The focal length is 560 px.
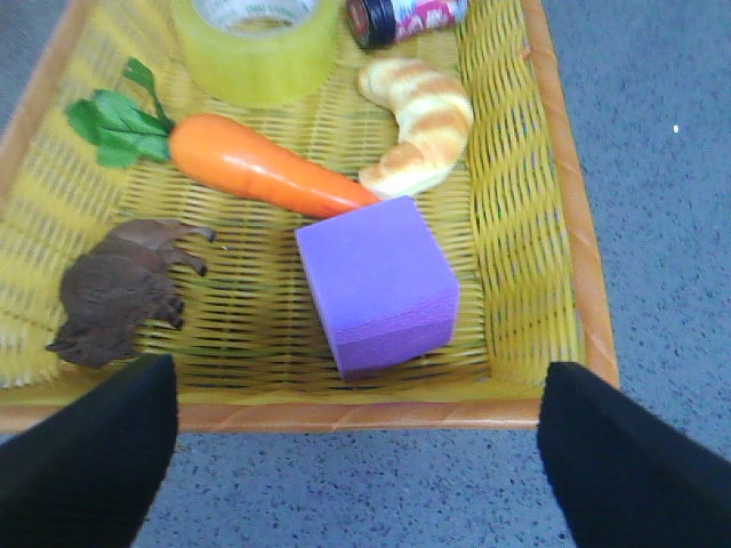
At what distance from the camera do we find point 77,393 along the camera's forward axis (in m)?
0.24

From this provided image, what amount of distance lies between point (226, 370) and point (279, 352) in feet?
0.09

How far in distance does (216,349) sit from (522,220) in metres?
0.17

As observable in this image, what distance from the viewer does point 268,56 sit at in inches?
13.65

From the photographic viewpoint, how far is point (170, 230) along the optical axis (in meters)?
0.30

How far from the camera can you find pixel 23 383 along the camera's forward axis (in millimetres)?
245

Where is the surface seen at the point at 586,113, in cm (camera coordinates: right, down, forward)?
(15.9, -10.4, 40.2)

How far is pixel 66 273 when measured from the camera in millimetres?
276

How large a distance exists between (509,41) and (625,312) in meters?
0.18

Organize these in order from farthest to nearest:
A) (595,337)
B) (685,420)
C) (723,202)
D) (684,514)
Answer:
(723,202) → (685,420) → (595,337) → (684,514)

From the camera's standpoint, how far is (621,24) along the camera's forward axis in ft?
1.49

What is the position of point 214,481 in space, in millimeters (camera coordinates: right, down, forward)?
(-71, 106, 271)

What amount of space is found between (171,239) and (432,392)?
0.16 metres

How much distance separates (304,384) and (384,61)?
21.7 centimetres

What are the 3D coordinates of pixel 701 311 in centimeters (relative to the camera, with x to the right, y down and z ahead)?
(19.8, 2.9, 33.1)

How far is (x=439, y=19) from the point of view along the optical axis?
40.3 centimetres

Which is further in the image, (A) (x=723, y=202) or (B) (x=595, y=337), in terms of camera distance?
(A) (x=723, y=202)

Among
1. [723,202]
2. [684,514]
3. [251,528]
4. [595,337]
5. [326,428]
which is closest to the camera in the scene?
[684,514]

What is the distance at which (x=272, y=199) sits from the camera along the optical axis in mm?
320

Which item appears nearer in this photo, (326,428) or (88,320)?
(326,428)

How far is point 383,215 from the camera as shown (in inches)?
10.42

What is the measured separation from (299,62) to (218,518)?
0.873 feet

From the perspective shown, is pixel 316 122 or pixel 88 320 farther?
pixel 316 122
